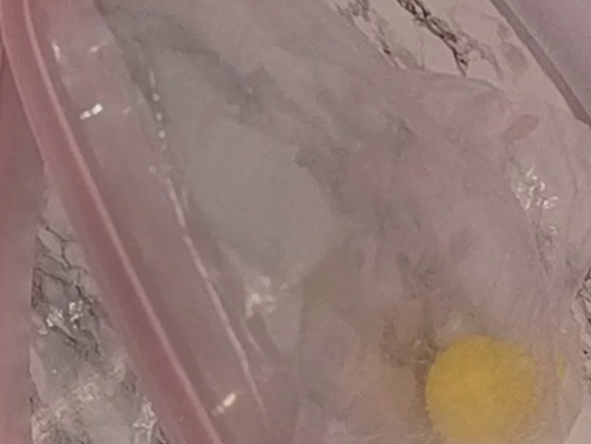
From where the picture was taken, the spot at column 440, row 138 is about 37.8 centimetres away.
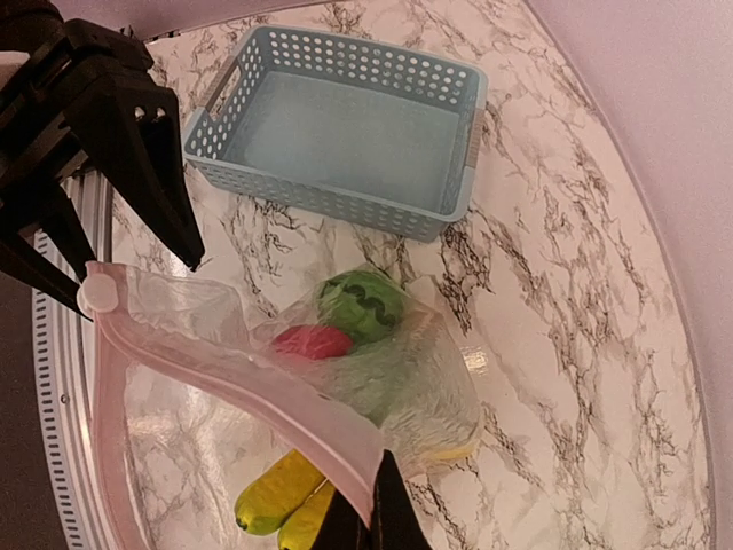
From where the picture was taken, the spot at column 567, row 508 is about 34.6 centimetres away.
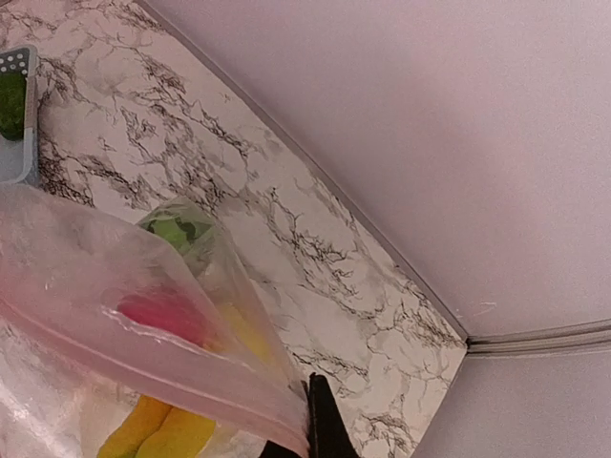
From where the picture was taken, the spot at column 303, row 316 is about 43.3 centimetres away.
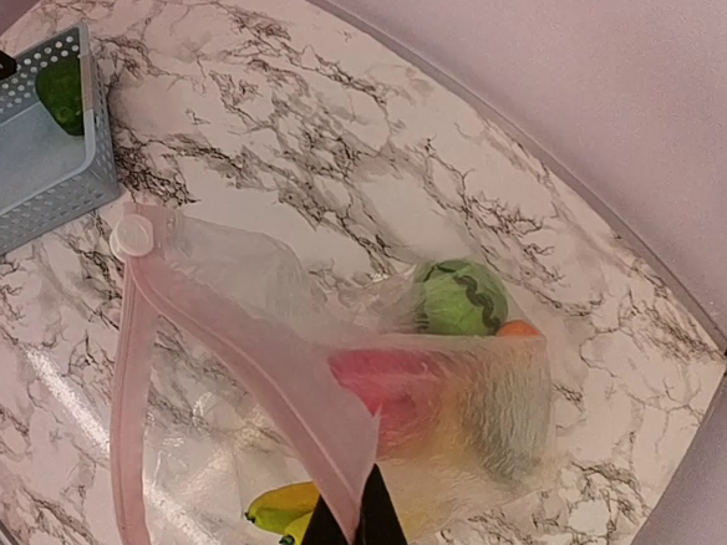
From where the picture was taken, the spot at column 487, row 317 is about 32.9 centimetres away.
